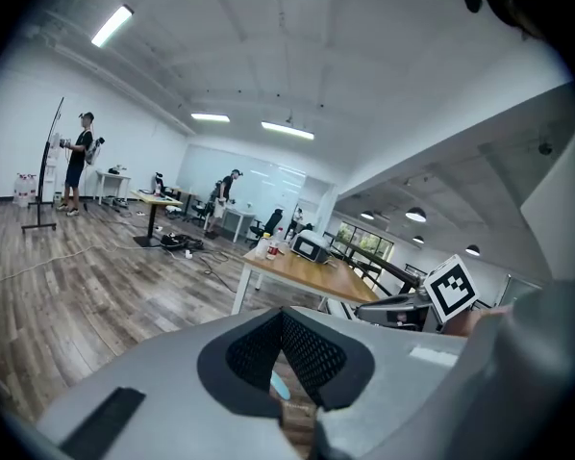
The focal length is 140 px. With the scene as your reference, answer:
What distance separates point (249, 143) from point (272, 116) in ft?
3.594

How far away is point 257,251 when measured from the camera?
36.33 inches

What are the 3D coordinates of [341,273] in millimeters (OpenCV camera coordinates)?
(487, 389, 1233)

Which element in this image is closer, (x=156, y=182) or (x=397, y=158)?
(x=397, y=158)

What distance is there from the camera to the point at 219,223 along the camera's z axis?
4349 mm

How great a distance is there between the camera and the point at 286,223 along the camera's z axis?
4.227 metres

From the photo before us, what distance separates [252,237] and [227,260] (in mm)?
1906

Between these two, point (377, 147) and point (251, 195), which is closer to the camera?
point (377, 147)

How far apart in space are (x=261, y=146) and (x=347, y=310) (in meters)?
4.615

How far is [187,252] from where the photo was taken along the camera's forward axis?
6.422 ft

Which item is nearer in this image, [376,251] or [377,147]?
[377,147]

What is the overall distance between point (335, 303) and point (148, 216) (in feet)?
14.316

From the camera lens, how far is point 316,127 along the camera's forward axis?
11.240 ft

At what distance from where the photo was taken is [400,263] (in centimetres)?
650.9

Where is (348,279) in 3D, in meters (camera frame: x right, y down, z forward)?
(0.515, 0.414, 1.143)

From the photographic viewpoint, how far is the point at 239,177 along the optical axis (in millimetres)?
4190

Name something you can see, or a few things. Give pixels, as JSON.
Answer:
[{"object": "dustpan", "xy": [278, 385]}]

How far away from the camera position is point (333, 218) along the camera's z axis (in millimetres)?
6688
